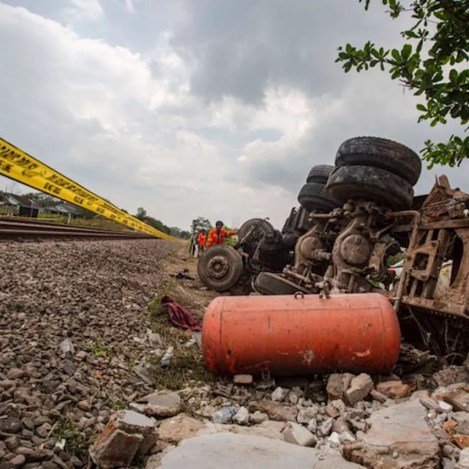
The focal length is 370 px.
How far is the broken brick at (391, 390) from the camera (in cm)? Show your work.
Opposite edges: (375, 389), (410, 388)
True span: about 29.5 cm
Span in pixels = sqrt((410 - 375)^2 + (389 - 388)^2) = 35 px
Distance from the camera = focal length * true span / span in pixels = 370 * 29.5 / 35 = 311.9 cm
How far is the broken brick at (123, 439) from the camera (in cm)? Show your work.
Opposite edges: (138, 413), (99, 468)
True span: about 35.6 cm
Span in pixels = sqrt((138 - 99)^2 + (468 - 413)^2) = 67 px
Distance from the camera = focal length * true span / span in pixels = 370 * 35.6 / 67 = 196.6 cm
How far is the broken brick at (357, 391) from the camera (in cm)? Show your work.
Opposite edges: (344, 399), (371, 378)
True span: about 27.9 cm
Span in pixels = sqrt((371 - 344)^2 + (399 - 378)^2) = 34 px
Distance from the camera = focal length * true span / span in pixels = 370 * 27.9 / 34 = 303.6 cm
